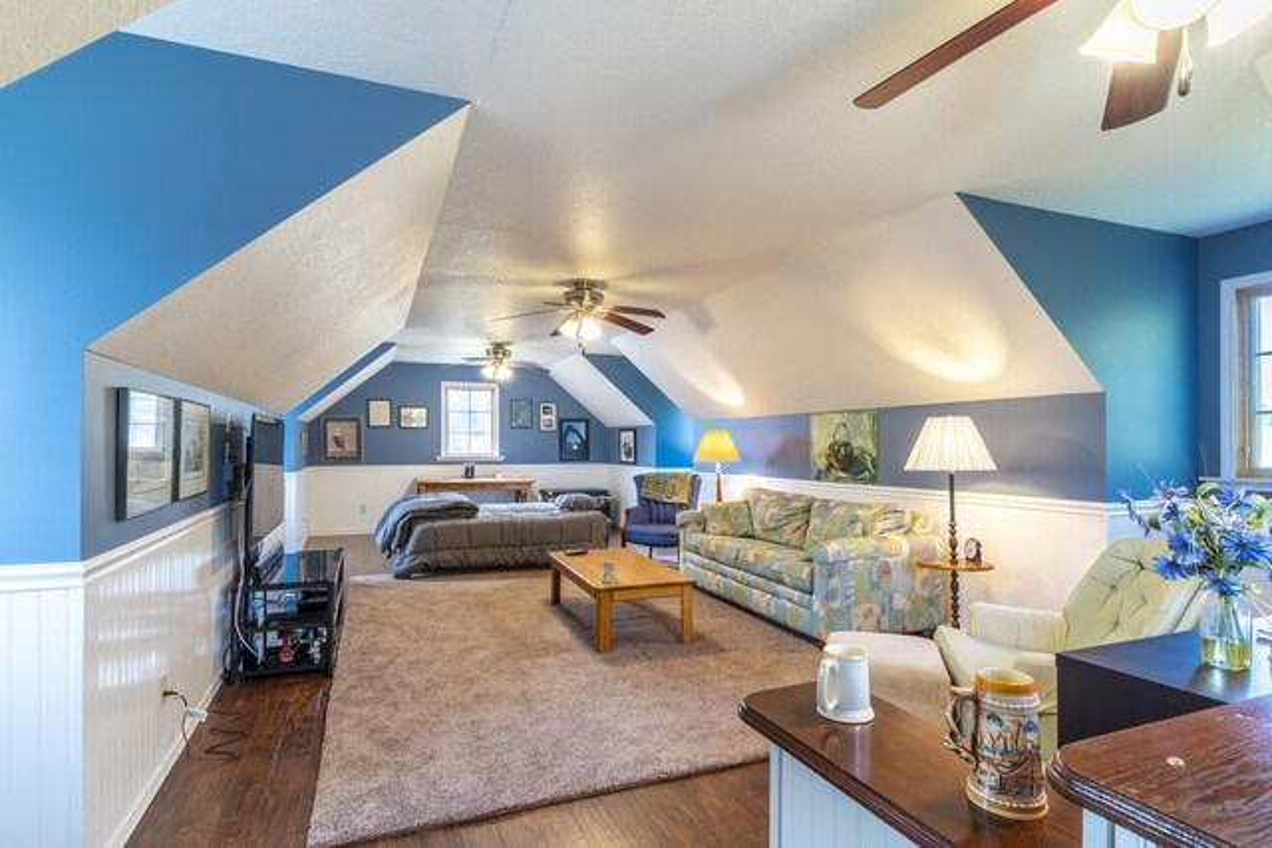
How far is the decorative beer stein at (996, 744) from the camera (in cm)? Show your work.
Opposite edges: (988, 668), (1002, 818)
True span ≈ 18.8 cm
Span in the image = sqrt((1002 - 988)^2 + (818 - 668)^2) = 151 px
Focal length ≈ 660 px
Depth = focal length * true span / span in the image = 660 * 18.8 / 151 = 82.2 cm
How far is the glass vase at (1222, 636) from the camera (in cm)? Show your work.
Opposite edges: (1226, 595), (1226, 671)
True span ≈ 17.5 cm
Span in the image = 671 - 595 = 76 px
Depth = focal length * true span / span in the image = 660 * 17.5 / 76 = 152.0 cm
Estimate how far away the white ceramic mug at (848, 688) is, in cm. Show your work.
Opposite edges: (845, 643), (845, 724)
True span ≈ 13.3 cm
Span in the image = 724 - 643 = 81 px
Depth = focal length * true span / span in the image = 660 * 13.3 / 81 = 108.4 cm
